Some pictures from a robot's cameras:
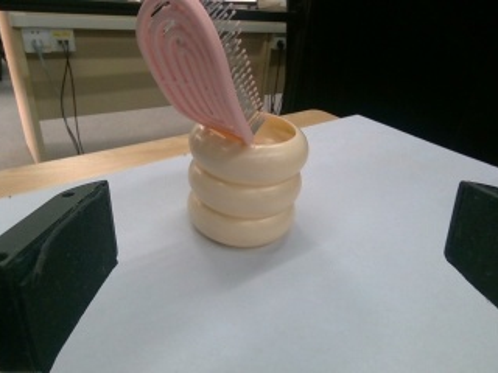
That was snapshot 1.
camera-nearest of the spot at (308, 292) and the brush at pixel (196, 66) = brush at pixel (196, 66)
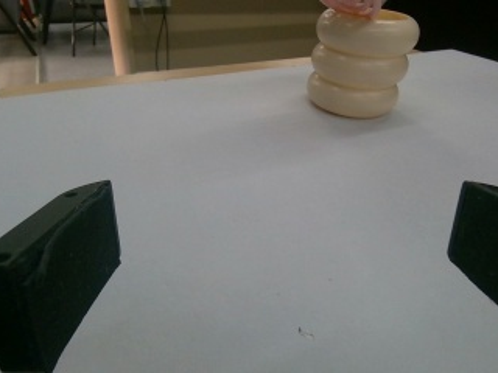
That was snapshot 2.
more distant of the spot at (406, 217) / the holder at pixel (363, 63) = holder at pixel (363, 63)
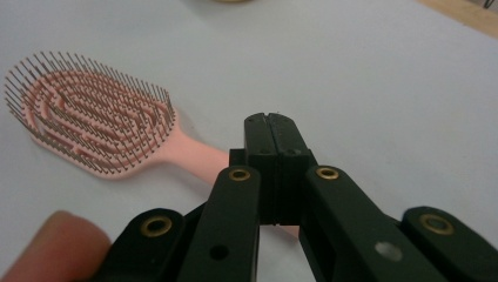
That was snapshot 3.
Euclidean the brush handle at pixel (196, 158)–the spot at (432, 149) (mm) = 176
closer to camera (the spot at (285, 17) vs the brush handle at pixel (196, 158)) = brush handle at pixel (196, 158)
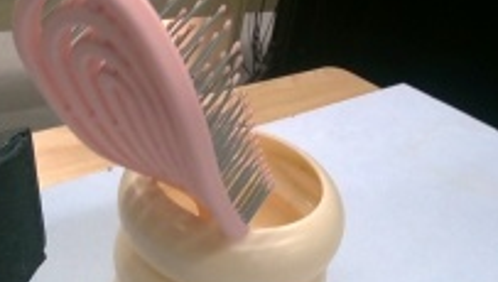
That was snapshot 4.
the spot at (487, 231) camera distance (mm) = 412
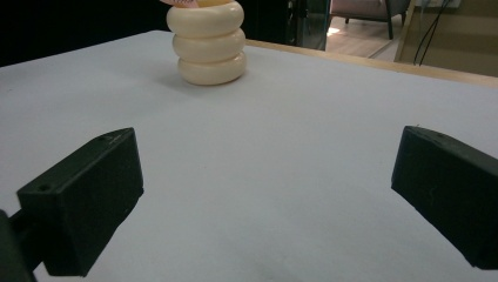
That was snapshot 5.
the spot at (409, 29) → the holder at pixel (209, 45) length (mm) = 1396
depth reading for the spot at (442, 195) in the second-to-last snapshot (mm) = 447
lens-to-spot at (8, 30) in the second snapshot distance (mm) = 2827
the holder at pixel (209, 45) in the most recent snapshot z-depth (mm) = 325
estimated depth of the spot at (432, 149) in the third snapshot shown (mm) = 192
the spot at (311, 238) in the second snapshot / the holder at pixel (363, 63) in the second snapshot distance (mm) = 210
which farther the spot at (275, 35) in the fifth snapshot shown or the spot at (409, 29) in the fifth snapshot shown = spot at (275, 35) in the fifth snapshot shown
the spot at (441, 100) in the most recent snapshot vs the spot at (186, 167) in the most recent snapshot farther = spot at (441, 100) in the most recent snapshot
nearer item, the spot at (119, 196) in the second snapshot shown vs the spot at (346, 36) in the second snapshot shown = spot at (119, 196) in the second snapshot shown
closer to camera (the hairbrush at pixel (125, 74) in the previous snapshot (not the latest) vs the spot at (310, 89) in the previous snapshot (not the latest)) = hairbrush at pixel (125, 74) in the previous snapshot (not the latest)
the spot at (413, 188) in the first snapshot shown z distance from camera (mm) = 439
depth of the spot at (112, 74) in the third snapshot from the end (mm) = 224
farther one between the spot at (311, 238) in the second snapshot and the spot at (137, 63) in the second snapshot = spot at (137, 63) in the second snapshot
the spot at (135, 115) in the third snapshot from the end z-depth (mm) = 192
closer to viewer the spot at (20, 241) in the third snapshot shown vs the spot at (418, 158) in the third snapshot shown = spot at (20, 241) in the third snapshot shown
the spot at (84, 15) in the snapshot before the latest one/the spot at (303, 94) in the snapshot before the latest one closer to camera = spot at (84, 15) in the snapshot before the latest one
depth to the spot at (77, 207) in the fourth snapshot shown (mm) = 355
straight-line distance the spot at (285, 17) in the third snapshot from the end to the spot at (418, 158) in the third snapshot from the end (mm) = 195
